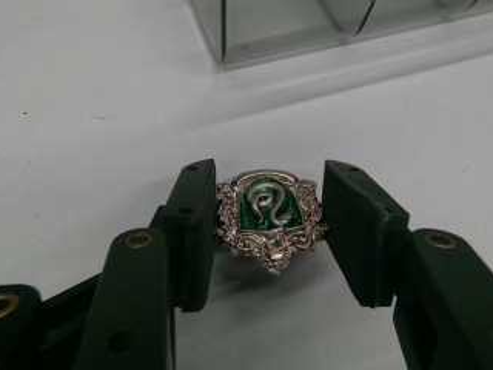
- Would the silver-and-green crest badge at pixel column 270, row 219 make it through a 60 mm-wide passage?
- yes
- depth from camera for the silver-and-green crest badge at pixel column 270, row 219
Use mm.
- about 93 mm
